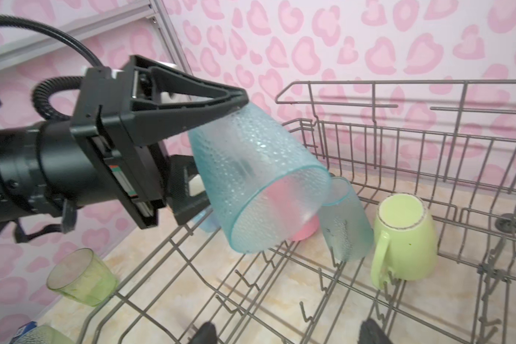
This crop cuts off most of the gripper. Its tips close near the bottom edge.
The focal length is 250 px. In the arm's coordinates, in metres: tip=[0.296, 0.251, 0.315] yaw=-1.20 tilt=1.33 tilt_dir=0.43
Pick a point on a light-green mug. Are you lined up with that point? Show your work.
Light-green mug: pixel (406, 239)
Where the gripper would land if it went straight down: below the picture
Offset right in the picture ≈ 0.116 m
Offset up in the picture ≈ 0.158 m
Picture right, in the arm's axes = (cos(yaw), sin(yaw)) = (cos(-1.20), sin(-1.20)) = (0.362, -0.932)
Picture up, in the arm's axes = (-sin(yaw), cos(yaw)) = (0.932, 0.362)
Move = offset right × picture right + offset up × picture up = 0.116 × (0.362, -0.932) + 0.158 × (0.932, 0.362) = (0.189, -0.051) m
New position = tip + move = (0.296, 0.251) + (0.189, -0.051) = (0.485, 0.200) m
Length of the move = √(0.189² + (-0.051)²) = 0.196 m
Lined up (within 0.02 m)? 0.196 ≥ 0.02, so no
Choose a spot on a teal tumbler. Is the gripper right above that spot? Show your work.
Teal tumbler: pixel (258, 178)
Where the gripper would land if it went straight down: below the picture
Offset right in the picture ≈ -0.010 m
Offset up in the picture ≈ 0.074 m
Picture right, in the arm's axes = (cos(yaw), sin(yaw)) = (cos(-1.20), sin(-1.20)) = (0.362, -0.932)
Picture up, in the arm's axes = (-sin(yaw), cos(yaw)) = (0.932, 0.362)
Move = offset right × picture right + offset up × picture up = -0.010 × (0.362, -0.932) + 0.074 × (0.932, 0.362) = (0.065, 0.036) m
New position = tip + move = (0.296, 0.251) + (0.065, 0.036) = (0.361, 0.287) m
Length of the move = √(0.065² + 0.036²) = 0.074 m
Lined up (within 0.02 m)? 0.074 ≥ 0.02, so no
